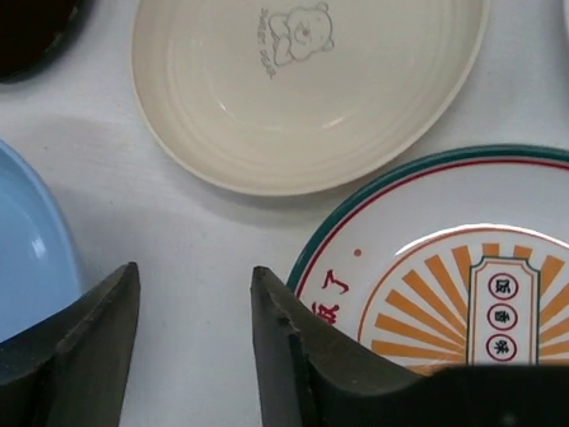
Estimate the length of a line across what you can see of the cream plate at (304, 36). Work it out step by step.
Actual span ≈ 19.3 cm
Edges: (133, 51), (476, 51)
Span in the image = 476 − 133 = 343 px
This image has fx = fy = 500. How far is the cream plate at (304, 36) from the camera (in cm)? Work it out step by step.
Depth = focal length × actual span / span in the image = 500 × 19.3 / 343 = 28.1 cm
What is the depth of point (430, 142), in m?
0.26
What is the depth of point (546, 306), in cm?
22.5
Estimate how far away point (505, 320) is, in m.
0.23
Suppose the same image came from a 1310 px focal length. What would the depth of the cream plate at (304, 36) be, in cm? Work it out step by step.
Depth = focal length × actual span / span in the image = 1310 × 19.3 / 343 = 73.7 cm
